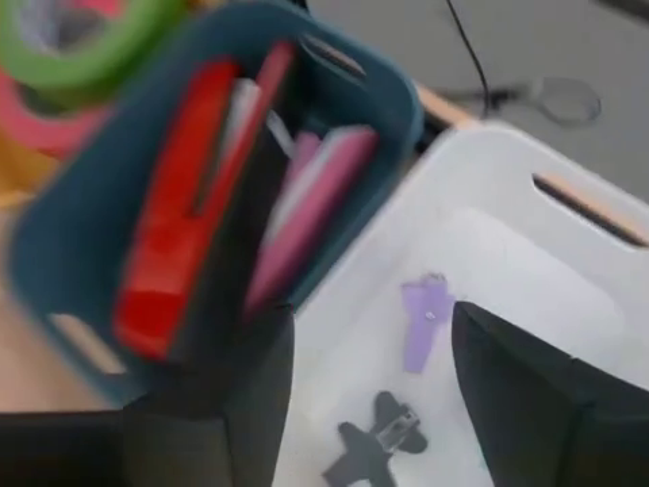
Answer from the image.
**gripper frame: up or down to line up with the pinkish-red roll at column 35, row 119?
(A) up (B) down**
A

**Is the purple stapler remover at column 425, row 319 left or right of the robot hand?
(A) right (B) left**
A

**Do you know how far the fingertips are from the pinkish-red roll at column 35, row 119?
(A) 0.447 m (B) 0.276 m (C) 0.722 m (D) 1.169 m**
B

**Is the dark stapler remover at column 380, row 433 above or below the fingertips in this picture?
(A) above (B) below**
B

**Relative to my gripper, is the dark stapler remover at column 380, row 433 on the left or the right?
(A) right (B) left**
A

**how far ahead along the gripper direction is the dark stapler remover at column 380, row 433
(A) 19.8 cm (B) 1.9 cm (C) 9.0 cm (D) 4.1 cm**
C

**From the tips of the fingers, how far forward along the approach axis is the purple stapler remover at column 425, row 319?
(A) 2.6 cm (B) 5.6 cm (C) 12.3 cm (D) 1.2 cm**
C

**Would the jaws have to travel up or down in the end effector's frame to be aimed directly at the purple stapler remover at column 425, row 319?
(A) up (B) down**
B

